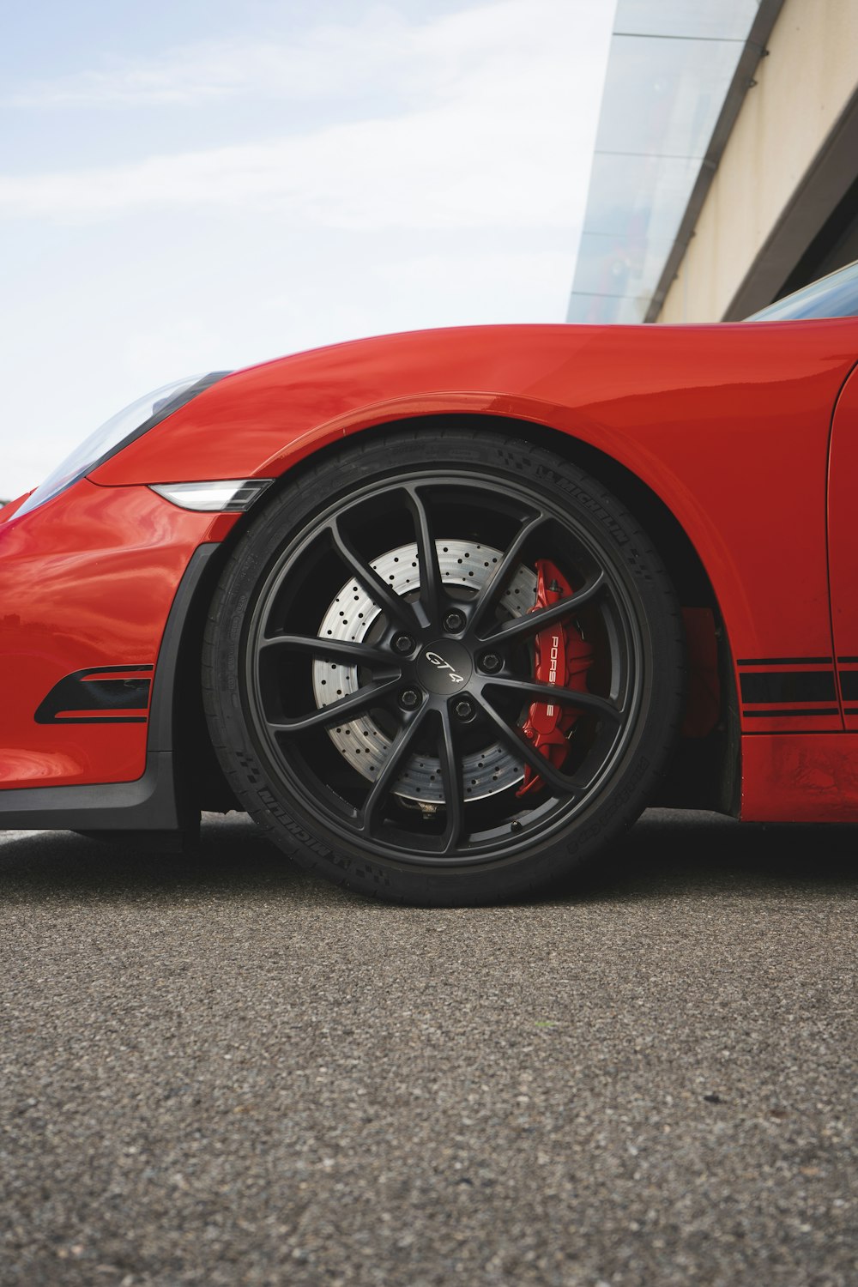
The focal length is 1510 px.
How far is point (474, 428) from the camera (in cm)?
213.6
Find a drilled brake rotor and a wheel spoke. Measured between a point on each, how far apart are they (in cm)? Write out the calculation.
Drilled brake rotor: pixel (370, 625), depth ≈ 215.5 cm
Wheel spoke: pixel (450, 782), depth ≈ 207.9 cm
Offset across the image ≈ 24.4 cm
Depth offset = 215.5 − 207.9 = 7.6 cm
Straight-line distance = √(offset across the image² + depth offset²) = √(24.4² + 7.6²) = 25.6 cm
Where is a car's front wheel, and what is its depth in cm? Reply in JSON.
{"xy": [443, 667], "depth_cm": 210.3}
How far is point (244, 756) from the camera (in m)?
2.110
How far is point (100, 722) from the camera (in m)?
2.111
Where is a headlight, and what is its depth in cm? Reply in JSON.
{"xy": [118, 432], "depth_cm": 223.2}
